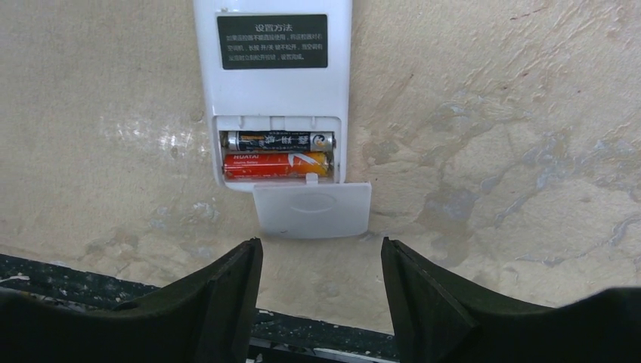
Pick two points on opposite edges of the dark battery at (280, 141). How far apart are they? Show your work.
True size ≈ 4.4 cm
Edges: (222, 140), (333, 142)
Size in pixels = √((333 − 222)² + (142 − 140)²) = 111 px
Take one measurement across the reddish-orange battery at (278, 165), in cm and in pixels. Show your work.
True size ≈ 4.4 cm
Edges: (224, 167), (331, 164)
Size in pixels = √((331 − 224)² + (167 − 164)²) = 107 px
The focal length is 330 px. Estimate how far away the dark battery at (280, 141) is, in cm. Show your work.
Distance = focal length × true size / size in pixels = 330 × 4.4 / 111 = 13.1 cm
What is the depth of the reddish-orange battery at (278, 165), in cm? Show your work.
Distance = focal length × true size / size in pixels = 330 × 4.4 / 107 = 13.6 cm
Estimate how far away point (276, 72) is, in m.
0.116
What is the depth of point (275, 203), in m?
0.139
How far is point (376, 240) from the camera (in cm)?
16.5
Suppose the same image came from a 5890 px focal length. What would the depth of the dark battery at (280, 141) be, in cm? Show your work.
Distance = focal length × true size / size in pixels = 5890 × 4.4 / 111 = 233.5 cm
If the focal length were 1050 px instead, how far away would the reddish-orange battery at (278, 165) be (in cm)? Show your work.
Distance = focal length × true size / size in pixels = 1050 × 4.4 / 107 = 43.2 cm
